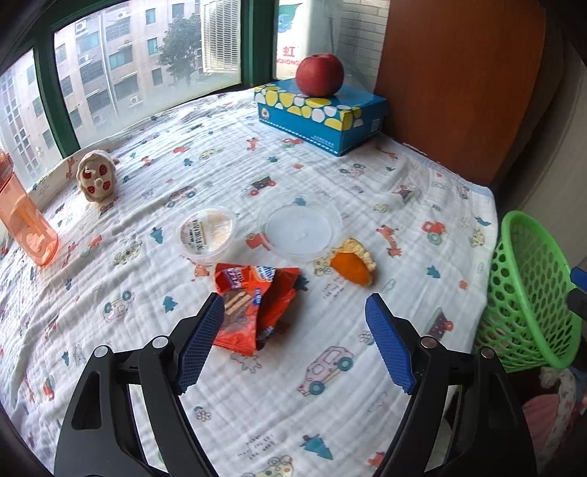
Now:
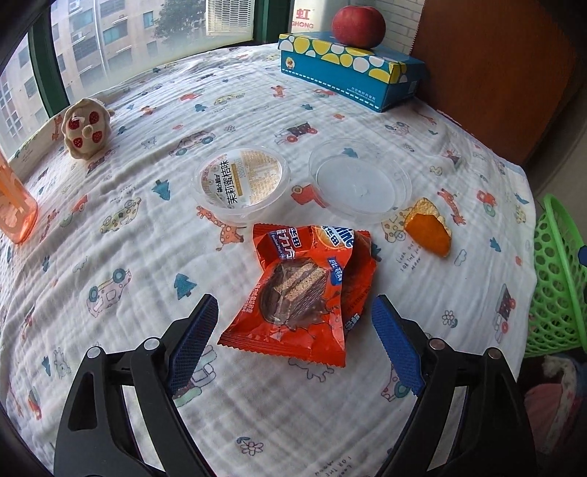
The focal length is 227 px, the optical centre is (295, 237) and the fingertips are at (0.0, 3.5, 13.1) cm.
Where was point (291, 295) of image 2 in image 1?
[229, 311]
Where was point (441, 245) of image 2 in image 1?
[361, 277]
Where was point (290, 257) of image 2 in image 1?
[237, 286]
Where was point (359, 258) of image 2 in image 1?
[280, 288]
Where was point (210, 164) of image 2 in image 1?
[186, 221]
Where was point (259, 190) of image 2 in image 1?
[218, 240]
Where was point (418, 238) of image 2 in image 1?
[341, 272]
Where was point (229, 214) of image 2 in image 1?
[197, 258]
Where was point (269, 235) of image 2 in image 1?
[223, 272]
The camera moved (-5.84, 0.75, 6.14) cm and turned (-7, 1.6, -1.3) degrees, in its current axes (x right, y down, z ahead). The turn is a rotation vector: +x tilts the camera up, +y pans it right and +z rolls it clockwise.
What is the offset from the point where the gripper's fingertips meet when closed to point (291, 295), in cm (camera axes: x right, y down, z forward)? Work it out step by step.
Same point in image 1: (229, 311)
Lens distortion: too large to triangulate
Depth: about 11.6 cm
Right of the camera = (x - centre x) * depth / focal length = (291 - 295) * 11.6 / 227 = -0.2 cm
Down from the camera = (y - centre y) * depth / focal length = (295 - 237) * 11.6 / 227 = 3.0 cm
From the fingertips = (right, down, depth) - fingertips = (-0.2, 3.0, 11.6) - (0.0, 3.5, 13.1) = (-0.2, -0.5, -1.5) cm
If I closed now, would that point be between the fingertips? yes
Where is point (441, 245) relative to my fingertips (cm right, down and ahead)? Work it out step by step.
Same point in image 1: (361, 277)
Lens distortion: too large to triangulate
Depth: about 15.1 cm
Right of the camera: about 11.4 cm
Down from the camera: about 0.7 cm
From the fingertips = (right, down, depth) - fingertips = (11.4, 0.7, 15.1) - (0.0, 3.5, 13.1) = (11.4, -2.8, 2.0) cm
If I closed now, would that point be between the fingertips? no
